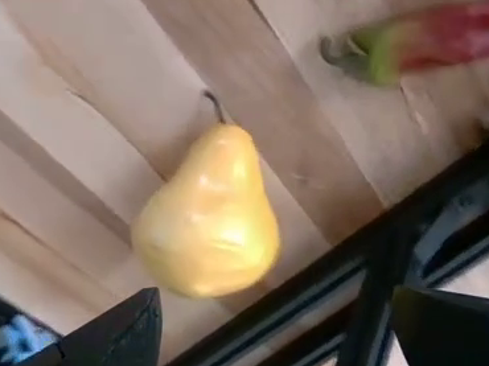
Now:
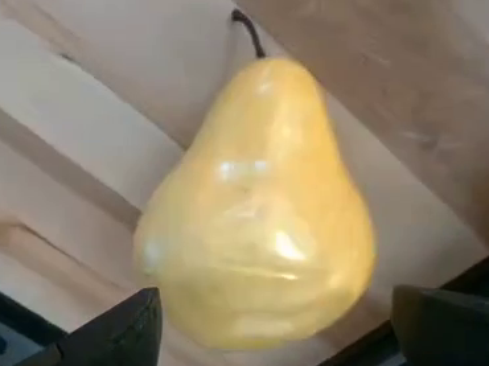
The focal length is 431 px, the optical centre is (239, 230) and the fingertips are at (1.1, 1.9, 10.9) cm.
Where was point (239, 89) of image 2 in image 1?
[211, 140]
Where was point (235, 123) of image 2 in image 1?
[212, 160]
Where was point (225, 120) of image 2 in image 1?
[202, 158]
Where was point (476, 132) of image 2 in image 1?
[329, 178]
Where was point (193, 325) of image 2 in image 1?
[178, 279]
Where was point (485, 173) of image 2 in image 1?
[332, 203]
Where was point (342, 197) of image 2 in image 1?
[264, 211]
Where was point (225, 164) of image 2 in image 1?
[201, 185]
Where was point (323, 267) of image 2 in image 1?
[252, 251]
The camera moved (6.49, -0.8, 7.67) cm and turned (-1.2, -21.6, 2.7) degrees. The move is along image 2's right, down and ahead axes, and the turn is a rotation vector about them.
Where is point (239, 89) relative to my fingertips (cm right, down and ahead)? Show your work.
Match in image 1: (211, 140)
Lens distortion: small
Corrected for the turn = (211, 140) rotated by (1.2, 21.6, -2.7) degrees = (373, 123)
Shift in x = 373 - 239 = 134 px
Pixels from centre = 373 - 239 = 134 px
Depth = (focal length * move right - pixels from centre * move ahead) / shift = (431 * 6.49 - 134 * 7.67) / 134 = (2797.19 - 1027.78) / 134 = 1769.41 / 134 = 13.2 cm
Right of the camera = (x - centre x) * depth / focal length = (239 - 239) * 13.2 / 431 = 0.0 cm
Down from the camera = (y - centre y) * depth / focal length = (89 - 230) * 13.2 / 431 = -4.3 cm
Offset = (right, down, depth) - fingertips = (0.0, -4.3, 13.2) - (1.1, 1.9, 10.9) = (-1.1, -6.2, 2.3) cm
Between the fingers? no
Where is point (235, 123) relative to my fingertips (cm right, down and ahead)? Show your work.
Match in image 1: (212, 160)
Lens distortion: small
Corrected for the turn = (212, 160) rotated by (1.2, 21.6, -2.7) degrees = (376, 144)
Shift in x = 376 - 235 = 141 px
Pixels from centre = 376 - 239 = 137 px
Depth = (focal length * move right - pixels from centre * move ahead) / shift = (431 * 6.49 - 137 * 7.67) / 141 = (2797.19 - 1050.79) / 141 = 1746.4 / 141 = 12.4 cm
Right of the camera = (x - centre x) * depth / focal length = (235 - 239) * 12.4 / 431 = -0.1 cm
Down from the camera = (y - centre y) * depth / focal length = (123 - 230) * 12.4 / 431 = -3.1 cm
Offset = (right, down, depth) - fingertips = (-0.1, -3.1, 12.4) - (1.1, 1.9, 10.9) = (-1.2, -5.0, 1.5) cm
Between the fingers? no
